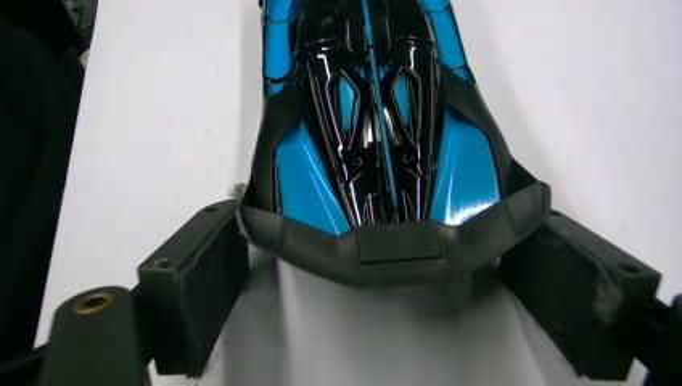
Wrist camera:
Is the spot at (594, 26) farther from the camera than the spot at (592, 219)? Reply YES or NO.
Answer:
YES
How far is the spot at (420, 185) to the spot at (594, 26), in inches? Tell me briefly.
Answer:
Estimated: 5.1 inches.
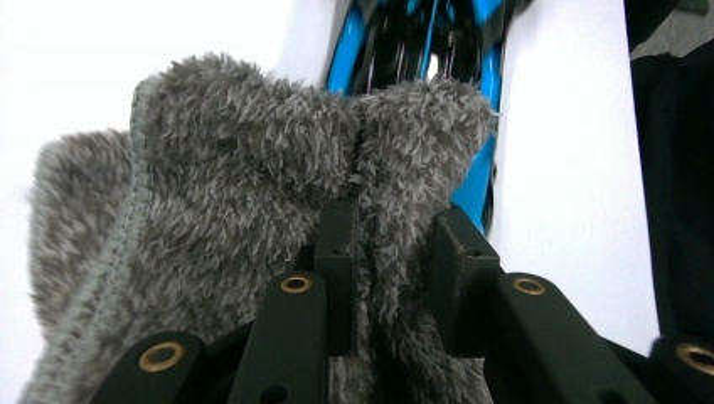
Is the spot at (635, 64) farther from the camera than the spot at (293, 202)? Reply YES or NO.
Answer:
YES
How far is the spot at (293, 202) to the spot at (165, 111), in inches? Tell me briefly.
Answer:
Estimated: 1.7 inches.
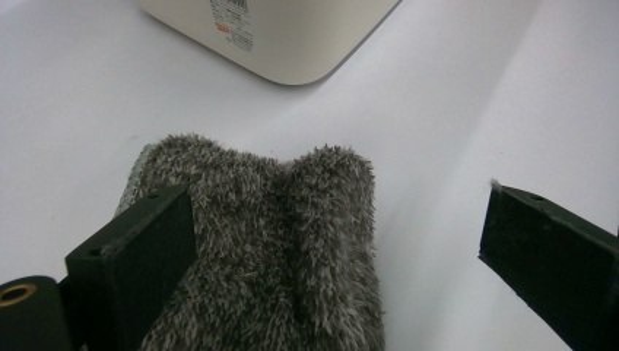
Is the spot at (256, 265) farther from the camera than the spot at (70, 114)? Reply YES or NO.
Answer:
NO
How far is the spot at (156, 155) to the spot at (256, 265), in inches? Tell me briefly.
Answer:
Estimated: 2.5 inches.
